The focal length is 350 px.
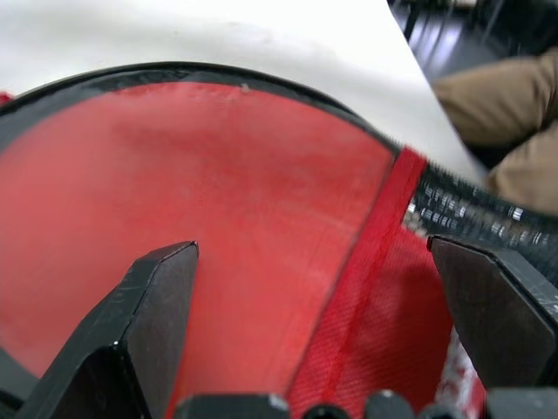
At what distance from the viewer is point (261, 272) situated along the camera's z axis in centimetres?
10.8

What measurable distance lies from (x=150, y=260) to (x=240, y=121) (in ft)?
0.32

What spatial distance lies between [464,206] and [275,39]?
224 mm

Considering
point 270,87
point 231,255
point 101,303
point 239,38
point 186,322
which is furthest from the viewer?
point 239,38

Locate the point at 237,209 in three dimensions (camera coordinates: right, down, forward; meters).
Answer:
(-0.016, -0.001, 0.125)

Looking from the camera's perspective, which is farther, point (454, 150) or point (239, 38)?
point (239, 38)

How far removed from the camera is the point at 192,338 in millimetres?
93

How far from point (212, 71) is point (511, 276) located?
16.7cm

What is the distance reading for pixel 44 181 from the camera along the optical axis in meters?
0.12

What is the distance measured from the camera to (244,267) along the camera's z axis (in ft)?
0.36

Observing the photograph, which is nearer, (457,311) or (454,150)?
(457,311)

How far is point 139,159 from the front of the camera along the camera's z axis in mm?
136

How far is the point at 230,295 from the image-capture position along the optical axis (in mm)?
102

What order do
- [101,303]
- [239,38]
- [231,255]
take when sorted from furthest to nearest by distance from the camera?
[239,38] > [231,255] > [101,303]

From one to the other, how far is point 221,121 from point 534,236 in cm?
13.2

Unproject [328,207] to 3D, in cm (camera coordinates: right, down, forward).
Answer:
(1.8, -0.2, 12.9)

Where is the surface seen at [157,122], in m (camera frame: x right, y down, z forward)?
(-0.055, -0.040, 0.152)

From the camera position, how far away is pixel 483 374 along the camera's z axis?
0.08 meters

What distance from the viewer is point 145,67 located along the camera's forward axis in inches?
6.94

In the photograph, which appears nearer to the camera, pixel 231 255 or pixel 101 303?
pixel 101 303

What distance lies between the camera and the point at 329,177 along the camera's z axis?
13.9 centimetres

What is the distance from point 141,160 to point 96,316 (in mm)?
86

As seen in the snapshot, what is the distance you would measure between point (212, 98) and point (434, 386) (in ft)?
0.49
